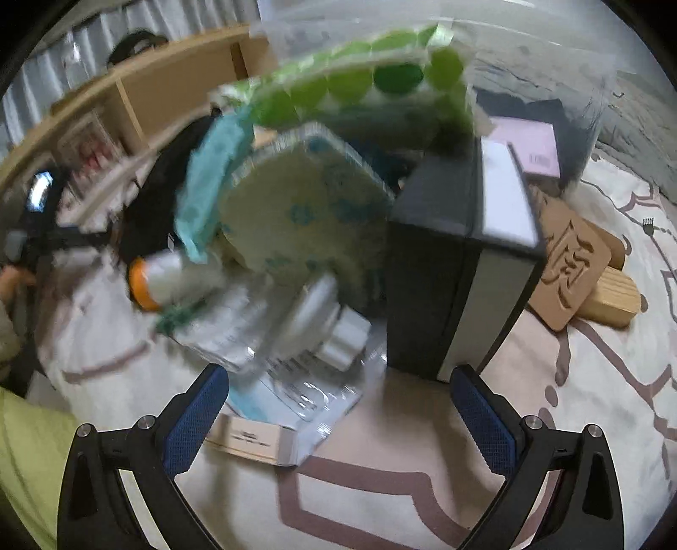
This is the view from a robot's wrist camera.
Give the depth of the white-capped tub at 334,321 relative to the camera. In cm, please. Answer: 12.1cm
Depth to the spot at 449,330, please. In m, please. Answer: 0.089m
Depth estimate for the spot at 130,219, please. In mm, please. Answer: 203mm
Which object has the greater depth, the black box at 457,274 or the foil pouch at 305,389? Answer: The foil pouch
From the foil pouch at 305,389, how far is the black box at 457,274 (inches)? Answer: 3.9in
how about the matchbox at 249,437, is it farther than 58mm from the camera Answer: Yes
